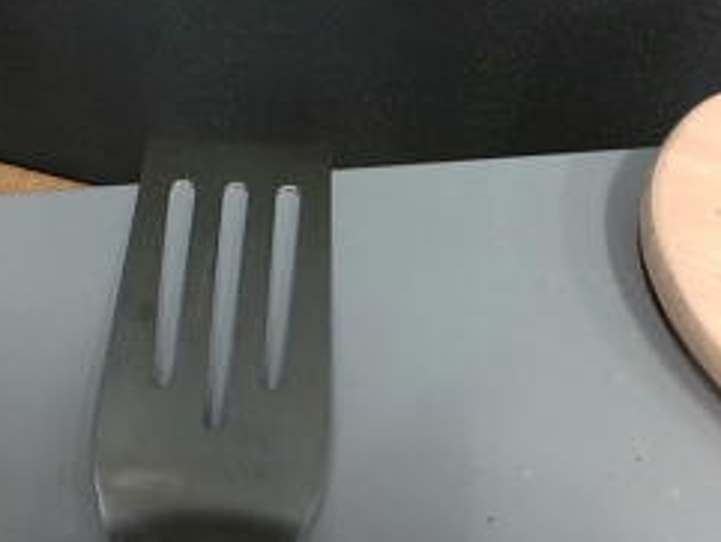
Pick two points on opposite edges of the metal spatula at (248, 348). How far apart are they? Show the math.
Real size ≈ 4.2 cm
Edge pixels: (109, 348), (327, 348)
Size in pixels = 327 - 109 = 218 px
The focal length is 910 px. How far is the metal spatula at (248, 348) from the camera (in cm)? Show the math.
Depth = focal length × real size / size in pixels = 910 × 4.2 / 218 = 17.5 cm
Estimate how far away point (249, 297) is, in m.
0.184
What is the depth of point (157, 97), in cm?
43.5
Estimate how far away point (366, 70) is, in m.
0.396
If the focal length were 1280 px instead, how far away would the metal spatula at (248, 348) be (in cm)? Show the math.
Depth = focal length × real size / size in pixels = 1280 × 4.2 / 218 = 24.7 cm
